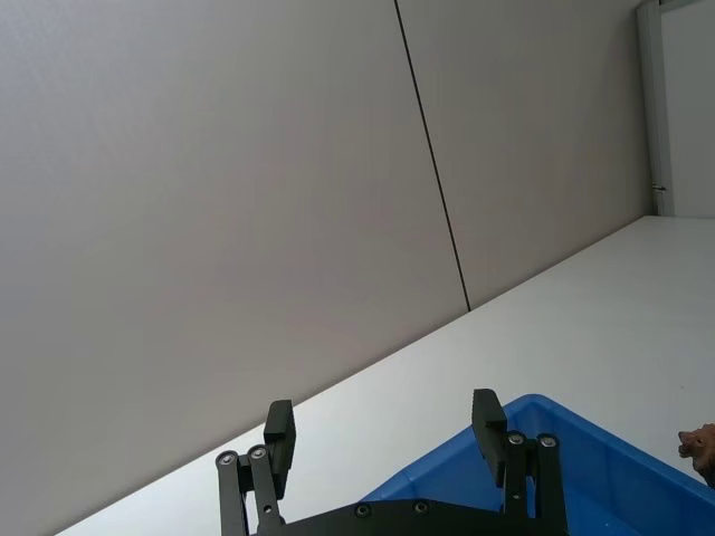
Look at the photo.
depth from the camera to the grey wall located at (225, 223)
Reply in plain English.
Estimated at 479 millimetres.
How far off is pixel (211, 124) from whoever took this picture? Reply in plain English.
462 millimetres or so.
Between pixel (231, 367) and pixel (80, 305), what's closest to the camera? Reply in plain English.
The nearer one is pixel (80, 305).
